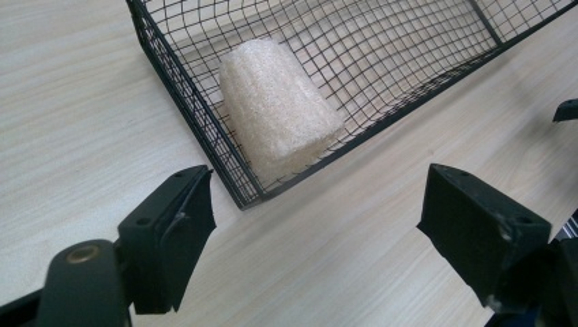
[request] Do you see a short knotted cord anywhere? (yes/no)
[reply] no
